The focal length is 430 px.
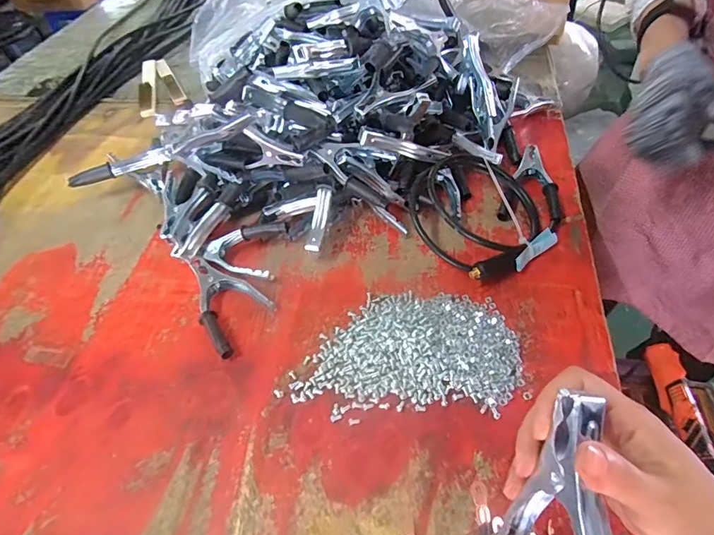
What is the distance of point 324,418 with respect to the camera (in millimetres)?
461

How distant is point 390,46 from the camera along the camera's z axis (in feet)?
1.891

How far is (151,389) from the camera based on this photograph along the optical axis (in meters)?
0.513

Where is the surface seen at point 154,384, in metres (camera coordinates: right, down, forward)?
(-0.221, 0.129, 0.517)

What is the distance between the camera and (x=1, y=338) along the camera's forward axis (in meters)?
0.594

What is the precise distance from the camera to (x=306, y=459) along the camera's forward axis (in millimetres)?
441

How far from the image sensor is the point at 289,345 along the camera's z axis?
0.520m

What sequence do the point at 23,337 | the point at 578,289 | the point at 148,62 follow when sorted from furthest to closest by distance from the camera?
the point at 148,62, the point at 23,337, the point at 578,289

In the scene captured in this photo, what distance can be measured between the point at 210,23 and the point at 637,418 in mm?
965

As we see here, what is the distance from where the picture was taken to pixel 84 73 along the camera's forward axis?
0.972 meters

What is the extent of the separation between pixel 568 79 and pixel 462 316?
65.78 inches

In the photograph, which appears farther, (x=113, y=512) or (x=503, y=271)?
(x=503, y=271)

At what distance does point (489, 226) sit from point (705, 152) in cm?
26.0

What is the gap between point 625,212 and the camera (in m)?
0.622

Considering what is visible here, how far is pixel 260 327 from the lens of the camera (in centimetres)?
54.0

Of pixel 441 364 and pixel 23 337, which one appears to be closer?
pixel 441 364

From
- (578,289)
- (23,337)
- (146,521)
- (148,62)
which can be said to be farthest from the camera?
(148,62)

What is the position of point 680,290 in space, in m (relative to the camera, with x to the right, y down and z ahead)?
(0.513, 0.037, 0.633)

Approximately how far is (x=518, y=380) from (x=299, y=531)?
25.2 cm

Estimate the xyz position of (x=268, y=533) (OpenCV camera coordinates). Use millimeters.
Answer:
(-75, 236, 409)

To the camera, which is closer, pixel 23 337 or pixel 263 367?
pixel 263 367

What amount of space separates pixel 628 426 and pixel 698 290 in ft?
1.777

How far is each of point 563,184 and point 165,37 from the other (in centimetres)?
98.3
